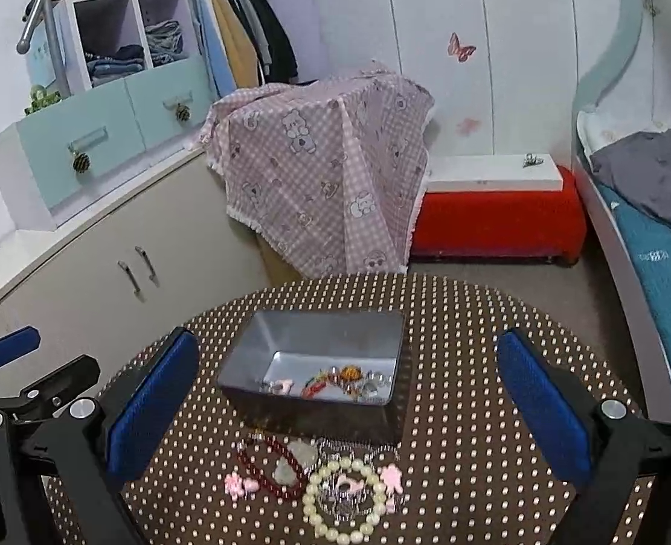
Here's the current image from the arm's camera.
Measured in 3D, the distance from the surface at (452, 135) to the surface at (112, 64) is 138.0 cm.
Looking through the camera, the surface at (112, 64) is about 79.2 cm away.
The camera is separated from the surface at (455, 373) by 31.9 cm.
